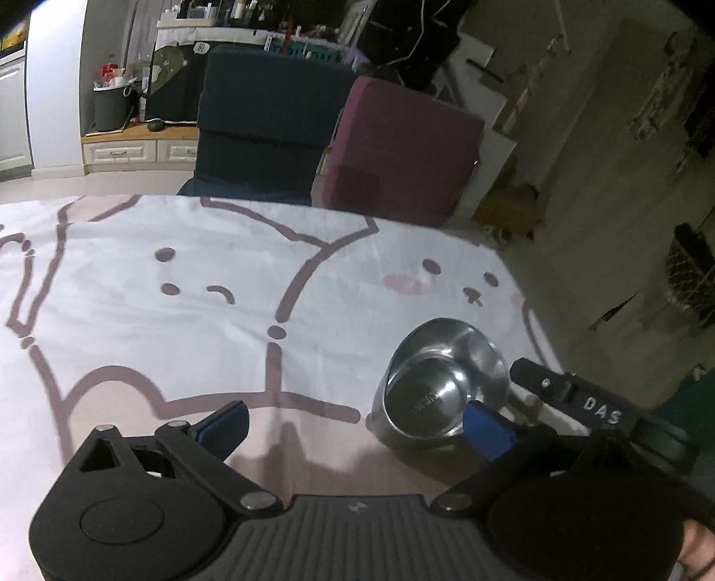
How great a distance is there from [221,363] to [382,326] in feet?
0.446

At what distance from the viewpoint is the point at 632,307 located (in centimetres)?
159.8

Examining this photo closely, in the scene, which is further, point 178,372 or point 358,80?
point 358,80

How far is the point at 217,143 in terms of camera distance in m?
0.780

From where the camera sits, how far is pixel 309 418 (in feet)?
0.706

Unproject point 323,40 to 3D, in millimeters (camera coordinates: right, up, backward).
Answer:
(-167, 1423, -1200)

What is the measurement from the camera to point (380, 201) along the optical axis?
1.747 m

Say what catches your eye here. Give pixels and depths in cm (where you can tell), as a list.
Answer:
- steel bowl (440, 393)
- counter (134, 291): 22.7 cm

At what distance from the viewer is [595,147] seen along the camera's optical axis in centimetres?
175.5

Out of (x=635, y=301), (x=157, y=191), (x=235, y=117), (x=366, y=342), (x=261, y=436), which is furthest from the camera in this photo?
(x=635, y=301)

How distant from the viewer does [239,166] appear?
0.846 m

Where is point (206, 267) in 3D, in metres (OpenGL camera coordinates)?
(-0.130, 0.051, -0.265)

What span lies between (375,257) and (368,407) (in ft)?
0.549

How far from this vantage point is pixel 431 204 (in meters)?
1.869

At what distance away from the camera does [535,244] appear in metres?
2.435

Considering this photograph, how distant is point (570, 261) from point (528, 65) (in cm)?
144.6

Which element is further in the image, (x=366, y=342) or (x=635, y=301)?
(x=635, y=301)

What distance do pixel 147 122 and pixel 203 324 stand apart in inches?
74.03
